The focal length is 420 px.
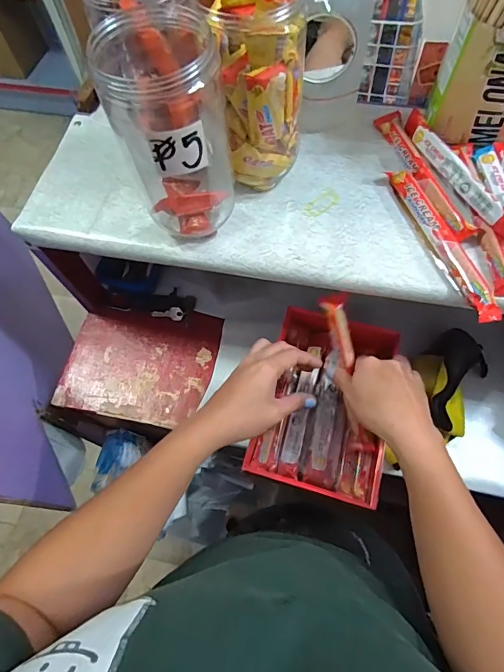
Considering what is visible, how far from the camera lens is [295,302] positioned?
595 millimetres

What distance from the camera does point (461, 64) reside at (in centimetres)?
38.2

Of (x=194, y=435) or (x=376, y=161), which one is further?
(x=376, y=161)

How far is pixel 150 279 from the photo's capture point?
647 millimetres

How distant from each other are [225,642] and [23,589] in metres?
0.19

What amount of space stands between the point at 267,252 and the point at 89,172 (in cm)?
24.3

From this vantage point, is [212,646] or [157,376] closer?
[212,646]

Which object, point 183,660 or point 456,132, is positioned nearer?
point 183,660

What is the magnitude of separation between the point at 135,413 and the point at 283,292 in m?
0.27

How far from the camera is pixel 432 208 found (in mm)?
416

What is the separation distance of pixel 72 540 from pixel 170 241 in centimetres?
28.8

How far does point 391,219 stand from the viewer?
436 mm

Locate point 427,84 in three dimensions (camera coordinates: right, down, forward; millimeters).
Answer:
(212, -304, 478)

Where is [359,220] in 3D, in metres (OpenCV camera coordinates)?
(0.116, -0.125, 0.438)

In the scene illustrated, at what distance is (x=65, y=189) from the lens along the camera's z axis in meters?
0.48

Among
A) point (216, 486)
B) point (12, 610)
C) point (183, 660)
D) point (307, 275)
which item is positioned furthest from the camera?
point (216, 486)

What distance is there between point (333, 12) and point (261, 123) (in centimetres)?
13.0

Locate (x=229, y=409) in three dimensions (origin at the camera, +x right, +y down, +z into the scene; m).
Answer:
(-0.021, 0.068, 0.404)

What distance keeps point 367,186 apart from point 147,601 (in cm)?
42.5

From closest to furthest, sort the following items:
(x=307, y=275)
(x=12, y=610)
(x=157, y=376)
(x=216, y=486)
(x=12, y=610)
(x=307, y=275)
(x=157, y=376)
(x=216, y=486)

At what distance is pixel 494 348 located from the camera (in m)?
0.55

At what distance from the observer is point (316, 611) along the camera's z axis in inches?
11.15

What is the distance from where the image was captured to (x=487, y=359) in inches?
21.56
